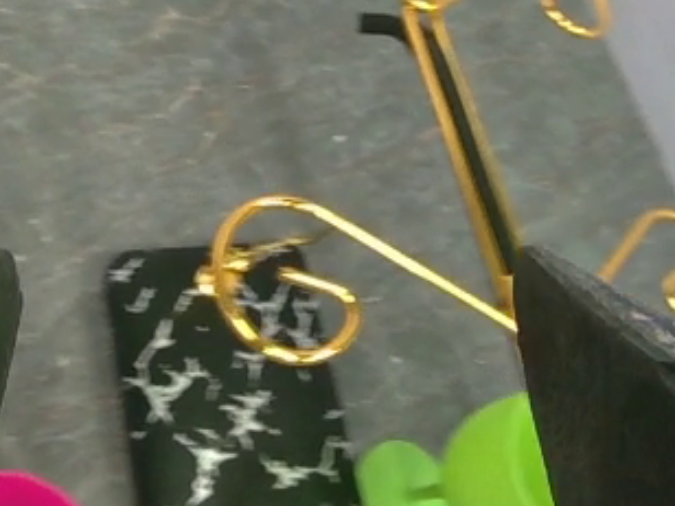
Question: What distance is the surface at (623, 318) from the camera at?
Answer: 11.1 centimetres

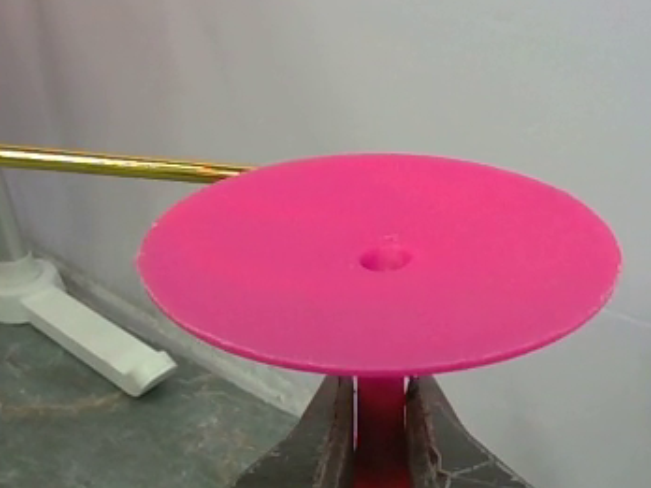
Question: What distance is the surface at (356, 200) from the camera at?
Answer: 12.8 centimetres

